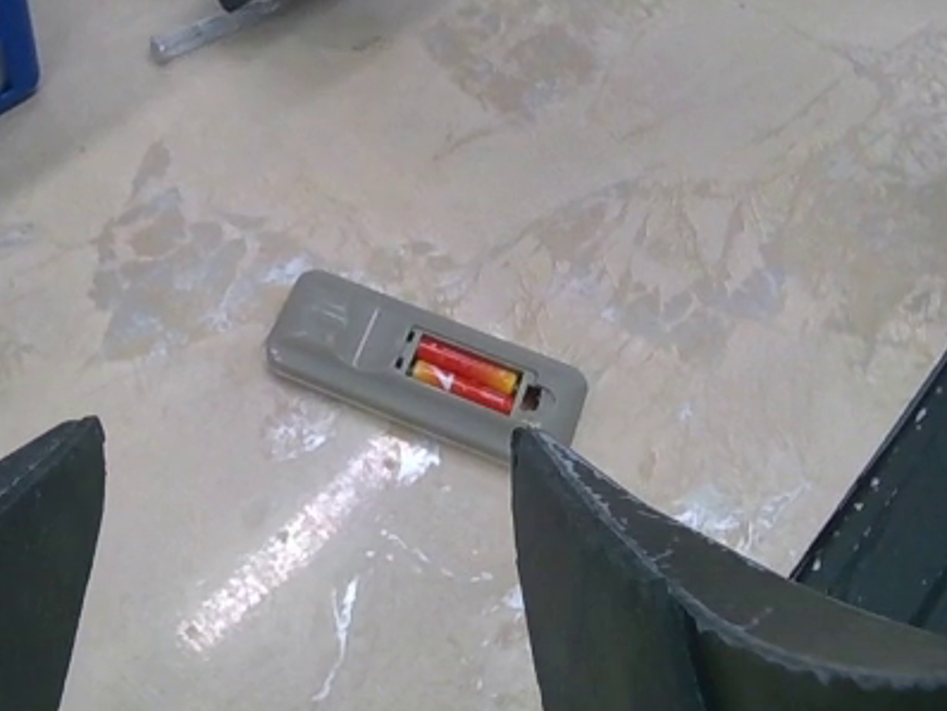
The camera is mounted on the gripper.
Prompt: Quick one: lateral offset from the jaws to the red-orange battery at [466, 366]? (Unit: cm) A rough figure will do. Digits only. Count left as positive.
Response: -5

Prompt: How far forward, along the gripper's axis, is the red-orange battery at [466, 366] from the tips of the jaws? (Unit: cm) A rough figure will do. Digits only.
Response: 15

